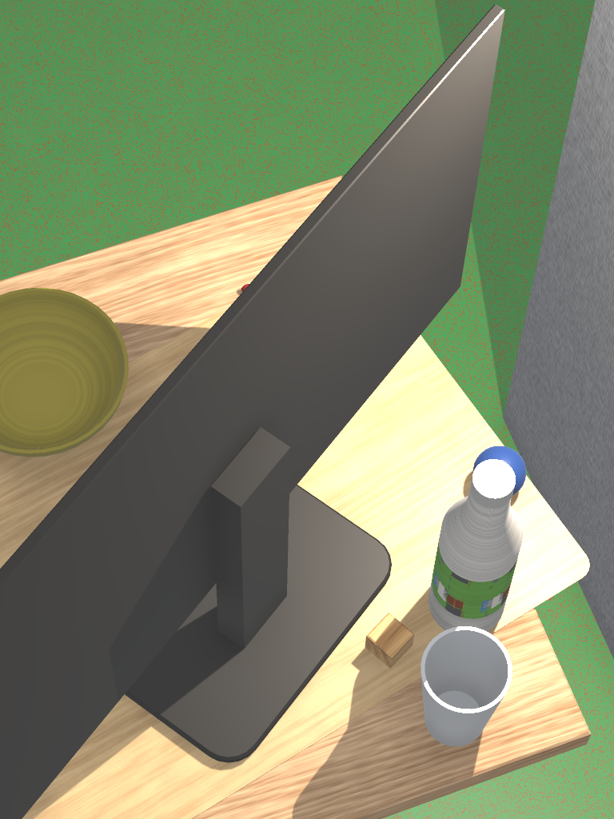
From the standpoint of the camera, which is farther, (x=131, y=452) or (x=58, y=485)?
(x=58, y=485)

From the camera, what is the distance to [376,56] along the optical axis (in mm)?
2738

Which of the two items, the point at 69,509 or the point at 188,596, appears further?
the point at 188,596

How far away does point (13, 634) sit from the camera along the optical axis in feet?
4.19

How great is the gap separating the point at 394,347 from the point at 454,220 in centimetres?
11.9

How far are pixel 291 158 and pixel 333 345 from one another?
1191 mm

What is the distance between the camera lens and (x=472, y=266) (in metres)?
2.60

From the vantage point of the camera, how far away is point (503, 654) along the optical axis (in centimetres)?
157.8

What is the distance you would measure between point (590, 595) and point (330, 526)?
2.422 ft

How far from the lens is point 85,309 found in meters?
1.78

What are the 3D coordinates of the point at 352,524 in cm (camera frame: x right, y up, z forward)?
(3.6, -9.1, 172.7)

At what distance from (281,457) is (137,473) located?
0.17m

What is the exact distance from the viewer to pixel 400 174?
141.0cm

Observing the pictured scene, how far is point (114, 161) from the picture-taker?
2.66 m

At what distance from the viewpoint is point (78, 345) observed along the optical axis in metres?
1.79

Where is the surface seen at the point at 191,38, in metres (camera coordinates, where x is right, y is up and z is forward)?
(-0.146, 0.469, 2.746)

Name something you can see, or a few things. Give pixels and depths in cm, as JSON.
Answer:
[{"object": "cube", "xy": [389, 640], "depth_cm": 166.6}, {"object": "cup", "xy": [463, 683], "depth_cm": 166.0}]

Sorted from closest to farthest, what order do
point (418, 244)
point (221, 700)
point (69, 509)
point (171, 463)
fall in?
point (69, 509) → point (171, 463) → point (418, 244) → point (221, 700)
